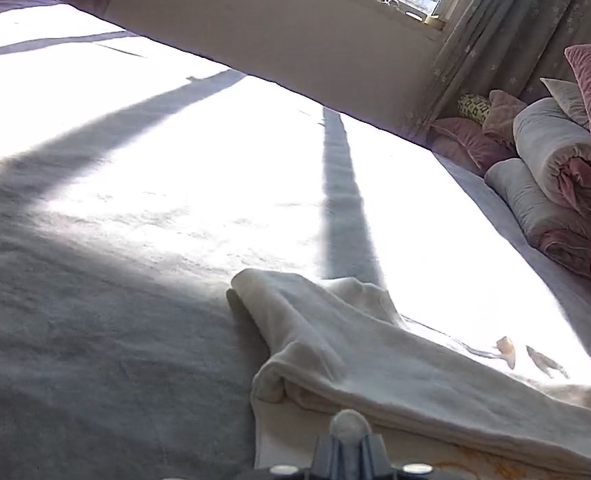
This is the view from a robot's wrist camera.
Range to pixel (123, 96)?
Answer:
0.702 metres
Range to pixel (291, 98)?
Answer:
1.339 metres
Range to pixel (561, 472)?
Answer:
0.297 metres
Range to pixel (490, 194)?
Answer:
1.340 metres
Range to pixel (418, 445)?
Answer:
0.269 metres
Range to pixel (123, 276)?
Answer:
0.312 metres
